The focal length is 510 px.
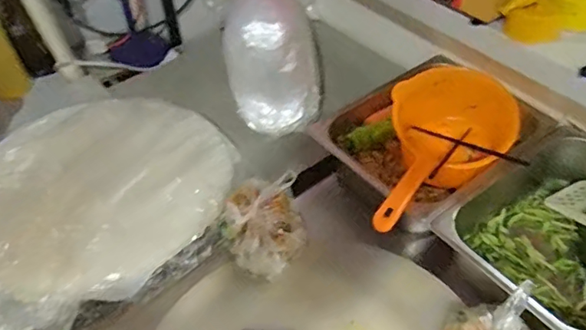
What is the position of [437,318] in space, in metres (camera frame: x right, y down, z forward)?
(0.193, 0.204, 0.657)

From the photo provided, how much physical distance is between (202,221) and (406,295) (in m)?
0.319

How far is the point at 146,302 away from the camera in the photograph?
71.4 cm

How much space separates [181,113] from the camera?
37.85 inches

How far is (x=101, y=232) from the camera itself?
28.56 inches

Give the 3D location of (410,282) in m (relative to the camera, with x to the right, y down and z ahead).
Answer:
(0.166, 0.165, 0.699)

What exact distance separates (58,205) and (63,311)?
0.474 ft

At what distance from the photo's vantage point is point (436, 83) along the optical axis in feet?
2.767

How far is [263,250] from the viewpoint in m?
0.737

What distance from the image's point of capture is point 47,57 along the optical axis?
3.639 ft

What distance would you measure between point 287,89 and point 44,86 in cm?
51.7

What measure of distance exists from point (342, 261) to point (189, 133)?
0.362m

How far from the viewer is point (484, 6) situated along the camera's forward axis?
2.414 feet

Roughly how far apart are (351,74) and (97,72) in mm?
555

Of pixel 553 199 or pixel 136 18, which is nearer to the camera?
pixel 553 199

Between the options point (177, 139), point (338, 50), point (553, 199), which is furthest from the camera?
point (338, 50)

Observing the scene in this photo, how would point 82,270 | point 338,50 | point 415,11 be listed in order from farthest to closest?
point 338,50
point 415,11
point 82,270

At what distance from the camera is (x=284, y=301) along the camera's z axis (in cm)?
71.3

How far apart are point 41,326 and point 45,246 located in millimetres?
104

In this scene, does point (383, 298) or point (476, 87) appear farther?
point (476, 87)

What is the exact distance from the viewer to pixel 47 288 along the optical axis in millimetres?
681

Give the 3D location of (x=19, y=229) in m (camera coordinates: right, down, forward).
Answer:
(-0.361, 0.086, 0.693)
